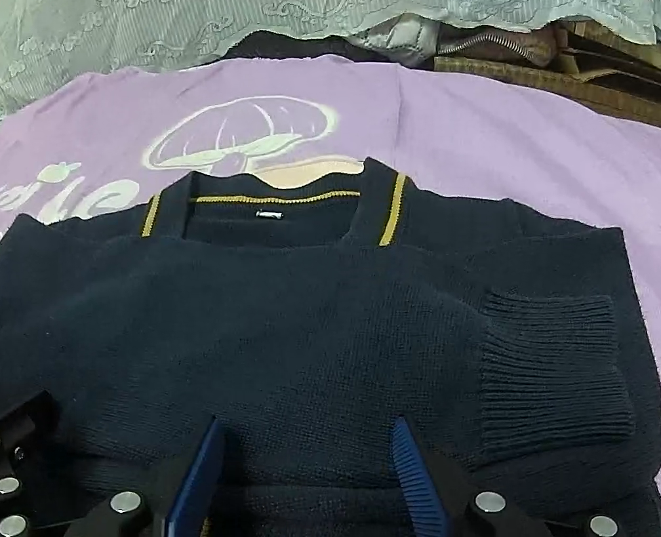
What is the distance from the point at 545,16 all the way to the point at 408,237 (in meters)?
0.421

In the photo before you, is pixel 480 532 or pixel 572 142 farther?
pixel 572 142

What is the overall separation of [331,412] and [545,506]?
7.1 centimetres

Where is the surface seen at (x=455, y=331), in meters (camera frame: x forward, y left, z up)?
(0.134, -0.043, -0.021)

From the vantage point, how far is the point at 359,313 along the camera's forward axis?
14.5cm

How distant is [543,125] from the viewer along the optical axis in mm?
263

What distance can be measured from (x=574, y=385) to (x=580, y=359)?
0.012 metres

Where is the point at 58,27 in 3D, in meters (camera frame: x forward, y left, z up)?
(0.511, 0.476, 0.464)

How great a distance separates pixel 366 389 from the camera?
120 millimetres

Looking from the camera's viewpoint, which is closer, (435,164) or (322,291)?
(322,291)

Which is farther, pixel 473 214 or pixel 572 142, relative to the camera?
pixel 572 142

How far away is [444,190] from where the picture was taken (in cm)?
22.9

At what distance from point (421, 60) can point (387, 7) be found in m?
0.088

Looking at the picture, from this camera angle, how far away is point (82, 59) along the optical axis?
564 mm

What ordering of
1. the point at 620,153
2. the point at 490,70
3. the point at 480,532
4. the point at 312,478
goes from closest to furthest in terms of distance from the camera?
the point at 480,532
the point at 312,478
the point at 620,153
the point at 490,70

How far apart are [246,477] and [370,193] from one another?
163 millimetres

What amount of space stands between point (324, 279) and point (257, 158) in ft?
0.534

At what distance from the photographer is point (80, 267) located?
0.625 ft

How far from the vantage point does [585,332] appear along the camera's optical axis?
12.7 cm

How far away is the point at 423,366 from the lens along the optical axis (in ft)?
0.410

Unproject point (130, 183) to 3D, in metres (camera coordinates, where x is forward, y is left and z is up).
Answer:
(0.283, 0.153, 0.071)

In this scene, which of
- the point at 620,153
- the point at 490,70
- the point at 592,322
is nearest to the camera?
the point at 592,322

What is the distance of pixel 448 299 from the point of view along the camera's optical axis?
14.5 centimetres
